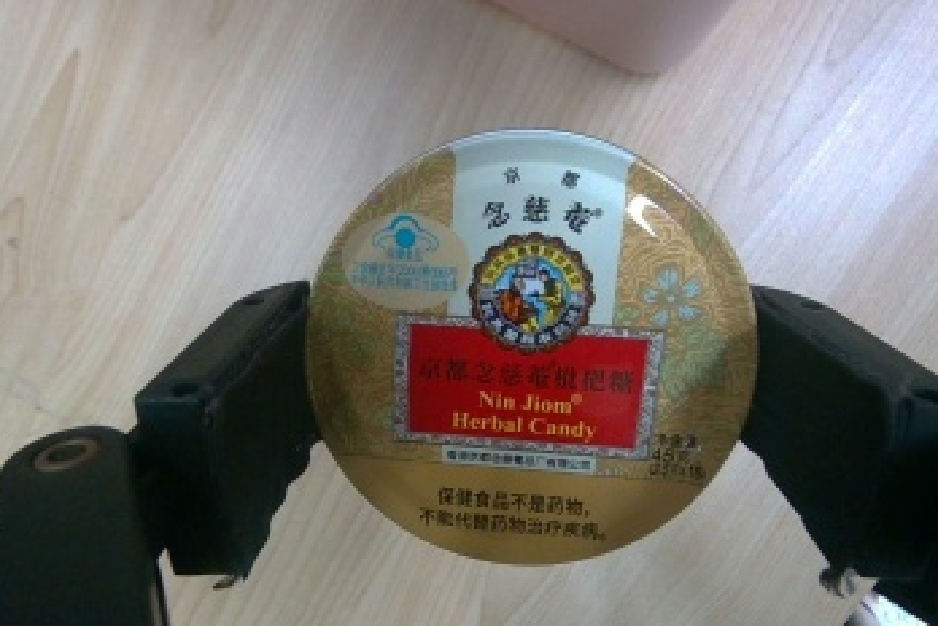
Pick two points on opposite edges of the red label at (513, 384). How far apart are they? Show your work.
Real size ≈ 3.4 cm
Endpoints: (409, 377), (640, 393)
Apparent size = sqrt((640 - 409)^2 + (393 - 377)^2) = 232 px
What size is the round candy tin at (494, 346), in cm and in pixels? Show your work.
Real size ≈ 6.6 cm
Endpoints: (308, 346), (756, 346)
Apparent size = 756 - 308 = 448 px
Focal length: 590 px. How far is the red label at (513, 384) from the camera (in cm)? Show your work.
Depth = focal length * real size / apparent size = 590 * 3.4 / 232 = 8.6 cm
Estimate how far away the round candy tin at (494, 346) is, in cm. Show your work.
Depth = focal length * real size / apparent size = 590 * 6.6 / 448 = 8.7 cm
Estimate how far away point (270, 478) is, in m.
0.08
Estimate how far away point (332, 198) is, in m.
0.25
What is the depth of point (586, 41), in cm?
21.9
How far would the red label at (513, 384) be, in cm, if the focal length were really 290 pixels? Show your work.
Depth = focal length * real size / apparent size = 290 * 3.4 / 232 = 4.2 cm
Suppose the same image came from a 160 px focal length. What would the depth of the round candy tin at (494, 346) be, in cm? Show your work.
Depth = focal length * real size / apparent size = 160 * 6.6 / 448 = 2.4 cm
